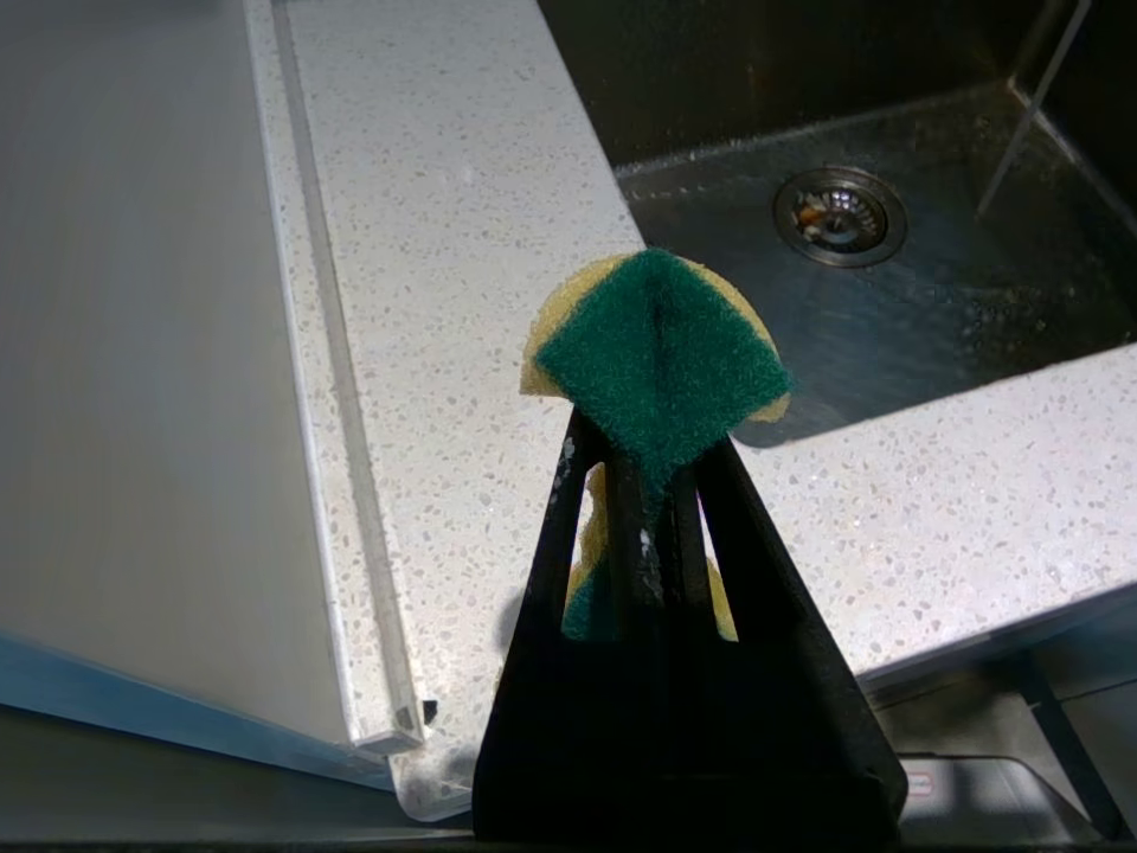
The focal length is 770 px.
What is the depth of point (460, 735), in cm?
28.3
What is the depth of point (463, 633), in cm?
30.3
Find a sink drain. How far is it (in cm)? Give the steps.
Pixel: (840, 215)
Edge pixels: (775, 217), (905, 217)
Apparent size = 905 − 775 = 130 px
True size ≈ 11.8 cm
Depth = focal length × true size ÷ apparent size = 770 × 11.8 ÷ 130 = 69.9 cm
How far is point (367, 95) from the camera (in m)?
0.450
